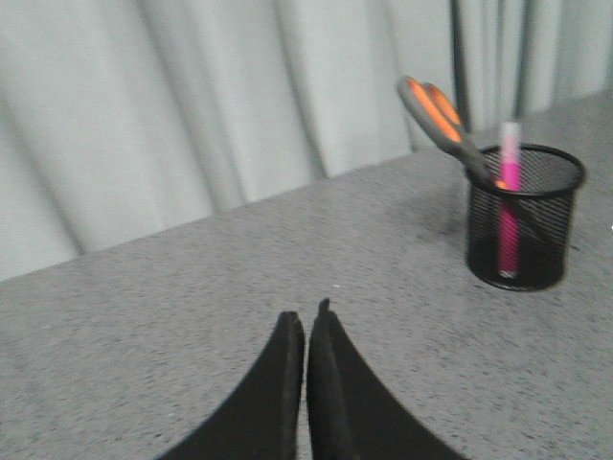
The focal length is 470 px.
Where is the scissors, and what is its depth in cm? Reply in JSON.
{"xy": [426, 103], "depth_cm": 37.2}
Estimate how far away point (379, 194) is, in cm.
56.8
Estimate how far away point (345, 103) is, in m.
0.58
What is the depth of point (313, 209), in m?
0.56
